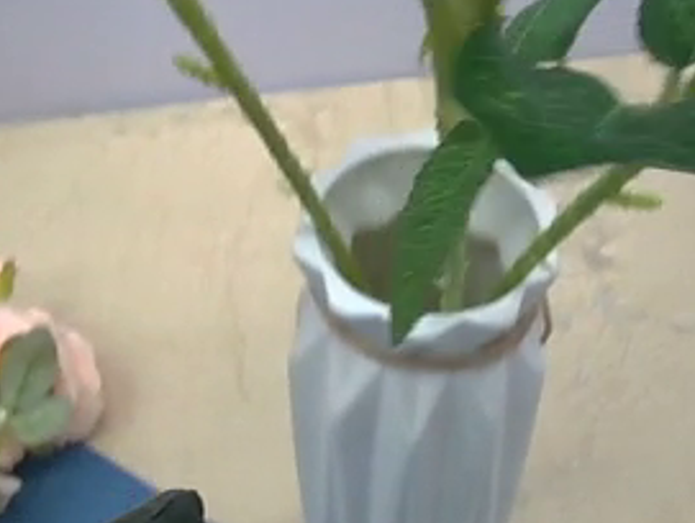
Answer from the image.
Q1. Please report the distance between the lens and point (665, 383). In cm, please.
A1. Approx. 51.2 cm

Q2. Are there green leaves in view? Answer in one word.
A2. Yes

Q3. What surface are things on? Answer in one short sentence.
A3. They are on a light beige, wood-like surface.

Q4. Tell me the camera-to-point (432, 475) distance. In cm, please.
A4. Approx. 29.9 cm

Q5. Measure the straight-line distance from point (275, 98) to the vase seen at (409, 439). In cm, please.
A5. Approx. 39.8 cm

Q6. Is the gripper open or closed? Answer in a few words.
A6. Can't tell from this view.

